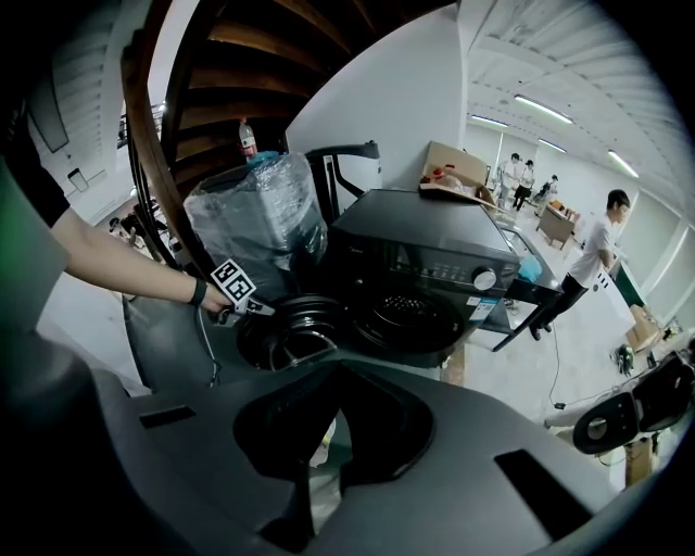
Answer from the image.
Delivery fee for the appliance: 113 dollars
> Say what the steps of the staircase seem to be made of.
The steps seem to be made of wood.
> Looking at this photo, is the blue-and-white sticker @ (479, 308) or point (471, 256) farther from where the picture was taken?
blue-and-white sticker @ (479, 308)
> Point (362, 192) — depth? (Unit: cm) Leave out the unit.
118.1
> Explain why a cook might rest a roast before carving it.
Resting lets the juices settle back into the meat so that fewer run out when it is carved.
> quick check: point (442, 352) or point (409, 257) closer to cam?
point (409, 257)
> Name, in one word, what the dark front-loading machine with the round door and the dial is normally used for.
Laundry
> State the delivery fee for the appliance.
The delivery fee for the appliance is 113 dollars.
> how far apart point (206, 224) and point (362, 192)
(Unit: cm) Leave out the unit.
105.7
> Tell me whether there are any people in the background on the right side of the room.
Yes, there are several people on the right side of the room.
